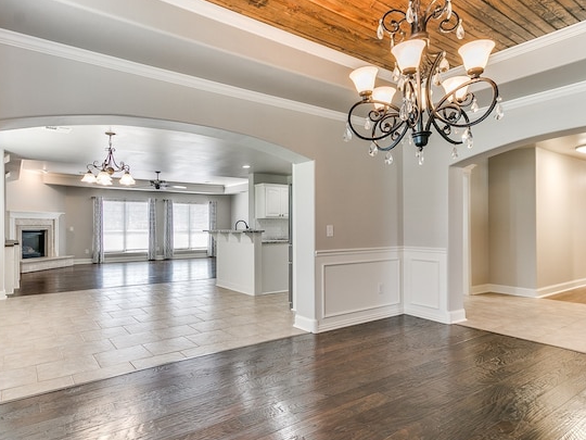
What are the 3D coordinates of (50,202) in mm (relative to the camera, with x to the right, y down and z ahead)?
(-7299, -520, 10439)

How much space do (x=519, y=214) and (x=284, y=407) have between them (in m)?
5.96

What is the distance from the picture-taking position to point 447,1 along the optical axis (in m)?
2.00

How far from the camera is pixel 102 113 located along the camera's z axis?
2.77 metres

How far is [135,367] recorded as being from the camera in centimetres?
311

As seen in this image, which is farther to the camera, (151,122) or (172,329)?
(172,329)

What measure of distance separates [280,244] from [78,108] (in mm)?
4696

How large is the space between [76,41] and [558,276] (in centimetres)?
811

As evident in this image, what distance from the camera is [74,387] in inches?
107

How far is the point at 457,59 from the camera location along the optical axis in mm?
3530

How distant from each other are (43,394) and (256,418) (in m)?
1.65

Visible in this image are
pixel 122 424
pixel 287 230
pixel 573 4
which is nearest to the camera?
pixel 122 424

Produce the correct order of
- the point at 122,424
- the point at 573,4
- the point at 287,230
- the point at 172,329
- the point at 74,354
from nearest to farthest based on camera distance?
the point at 122,424
the point at 573,4
the point at 74,354
the point at 172,329
the point at 287,230

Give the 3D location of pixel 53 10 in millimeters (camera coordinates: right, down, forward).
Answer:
(-1495, -1307, 2174)

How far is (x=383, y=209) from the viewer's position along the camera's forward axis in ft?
15.9

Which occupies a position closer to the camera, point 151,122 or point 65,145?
point 151,122

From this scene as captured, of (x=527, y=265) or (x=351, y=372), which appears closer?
(x=351, y=372)

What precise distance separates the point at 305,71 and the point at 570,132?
9.04ft

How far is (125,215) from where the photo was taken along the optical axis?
40.7 ft

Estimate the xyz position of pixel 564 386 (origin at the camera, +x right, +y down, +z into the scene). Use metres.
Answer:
(2.09, 1.28, 2.79)

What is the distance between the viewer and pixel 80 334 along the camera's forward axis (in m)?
4.07

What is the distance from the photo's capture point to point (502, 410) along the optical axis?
2418 mm

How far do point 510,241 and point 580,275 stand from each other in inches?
81.0
